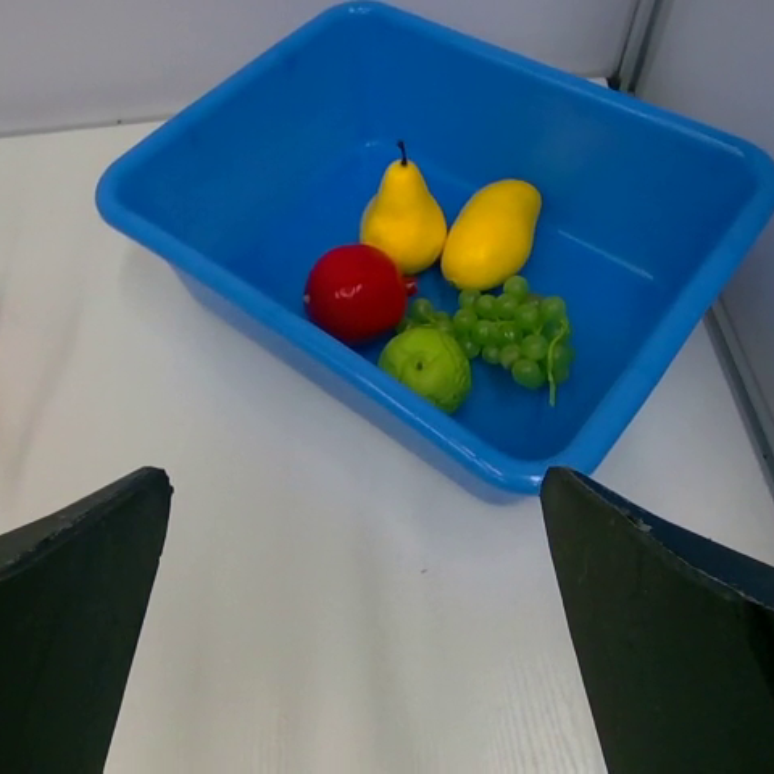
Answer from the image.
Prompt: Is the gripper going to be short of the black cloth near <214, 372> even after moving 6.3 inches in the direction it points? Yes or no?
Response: no black cloth in this image

Prompt: Check whether the camera can see a green round fruit. Yes or no?
Response: yes

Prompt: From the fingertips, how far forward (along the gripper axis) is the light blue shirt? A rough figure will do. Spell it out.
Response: light blue shirt not visible

Prompt: Give the pixel coordinates of a red apple.
Response: <357, 291>

